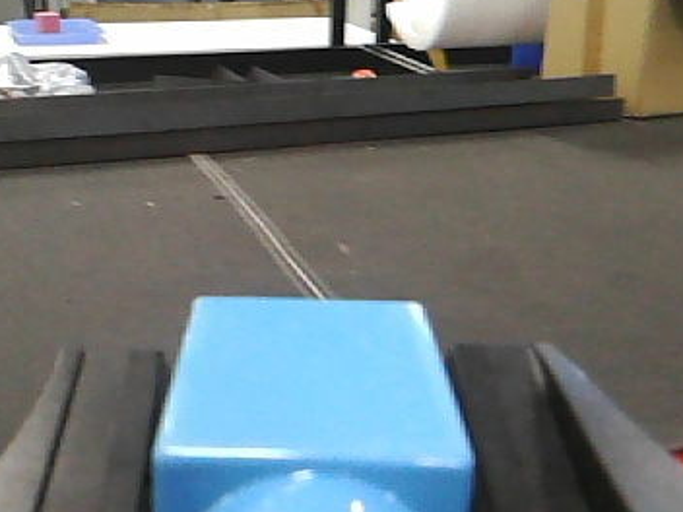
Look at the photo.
the blue block near <315, 394> depth value (cm): 9.4
depth reading for the surface at <416, 227> (cm): 106.2
the surface at <425, 394> camera range (cm): 9.6
the surface at <43, 478> → the blue block near <315, 394> length (cm): 2.6
camera range to the surface at <418, 210> (cm): 110.8
viewer distance to the surface at <623, 220> (cm): 107.0
closer to camera (the surface at <410, 239> vs the surface at <43, 478>): surface at <43, 478>
distance camera to the surface at <414, 255> (cm): 99.8
